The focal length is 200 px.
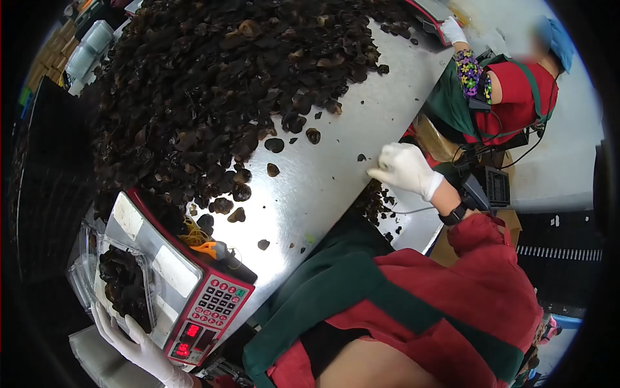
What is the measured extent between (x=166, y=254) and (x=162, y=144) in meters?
0.230

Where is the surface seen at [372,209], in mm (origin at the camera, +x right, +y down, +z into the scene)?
(420, 127, 1228)

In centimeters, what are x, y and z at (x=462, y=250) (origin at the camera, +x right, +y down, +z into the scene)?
(26.1, 10.1, 24.6)

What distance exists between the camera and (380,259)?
260 mm

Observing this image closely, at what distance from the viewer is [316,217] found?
1.261 ft

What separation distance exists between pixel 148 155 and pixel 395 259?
0.499 m

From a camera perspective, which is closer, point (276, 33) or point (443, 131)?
point (276, 33)

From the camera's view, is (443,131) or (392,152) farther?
(443,131)

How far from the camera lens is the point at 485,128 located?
0.467 meters

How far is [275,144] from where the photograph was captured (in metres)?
0.374

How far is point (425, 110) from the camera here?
2.233ft

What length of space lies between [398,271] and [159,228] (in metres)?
0.378

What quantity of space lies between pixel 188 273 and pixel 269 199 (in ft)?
0.668

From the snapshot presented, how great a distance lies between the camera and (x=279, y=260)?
366mm

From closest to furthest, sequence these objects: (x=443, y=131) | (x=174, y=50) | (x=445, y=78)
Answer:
1. (x=174, y=50)
2. (x=445, y=78)
3. (x=443, y=131)

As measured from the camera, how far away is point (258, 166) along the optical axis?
379mm

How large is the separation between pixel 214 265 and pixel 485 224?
0.513m

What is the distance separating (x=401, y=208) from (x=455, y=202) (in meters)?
1.071

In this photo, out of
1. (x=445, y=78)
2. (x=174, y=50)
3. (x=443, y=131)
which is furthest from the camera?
(x=443, y=131)

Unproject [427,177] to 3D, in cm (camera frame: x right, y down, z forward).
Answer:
(21.5, -2.3, 30.8)

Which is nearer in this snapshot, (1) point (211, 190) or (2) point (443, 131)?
(1) point (211, 190)

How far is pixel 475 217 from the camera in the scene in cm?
26.0

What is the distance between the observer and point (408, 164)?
318 millimetres
